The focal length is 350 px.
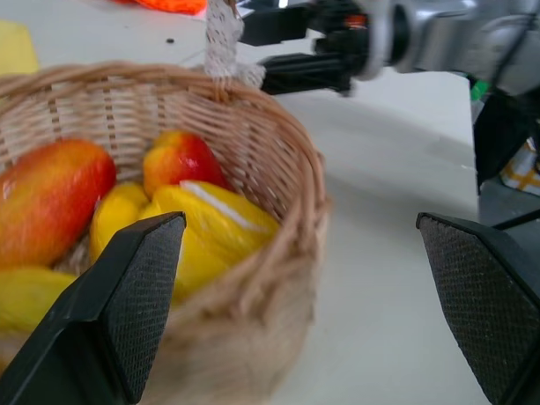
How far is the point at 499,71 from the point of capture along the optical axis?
260mm

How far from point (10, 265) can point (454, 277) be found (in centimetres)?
19.6

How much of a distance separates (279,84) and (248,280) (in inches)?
7.04

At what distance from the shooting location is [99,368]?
6.1 cm

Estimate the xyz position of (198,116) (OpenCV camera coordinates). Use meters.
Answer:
(-0.049, -0.059, 0.239)

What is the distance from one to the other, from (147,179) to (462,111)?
45.6cm

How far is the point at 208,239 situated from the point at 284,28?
21.6cm

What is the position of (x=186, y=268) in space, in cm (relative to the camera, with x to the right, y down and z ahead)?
(-4.0, 3.2, 16.8)

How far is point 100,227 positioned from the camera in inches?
7.49

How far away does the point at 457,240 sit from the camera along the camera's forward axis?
0.266 feet

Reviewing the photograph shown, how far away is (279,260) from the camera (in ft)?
0.38

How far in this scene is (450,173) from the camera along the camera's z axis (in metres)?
0.36

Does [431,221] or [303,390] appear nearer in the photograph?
[431,221]

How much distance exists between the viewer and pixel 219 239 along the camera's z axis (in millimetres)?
176

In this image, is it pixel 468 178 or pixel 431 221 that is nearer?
pixel 431 221

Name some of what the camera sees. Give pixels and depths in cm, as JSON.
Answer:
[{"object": "yellow fruit", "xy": [209, 224], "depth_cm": 17.8}]

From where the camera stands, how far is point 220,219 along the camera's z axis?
0.18m

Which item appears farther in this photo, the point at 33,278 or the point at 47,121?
the point at 47,121
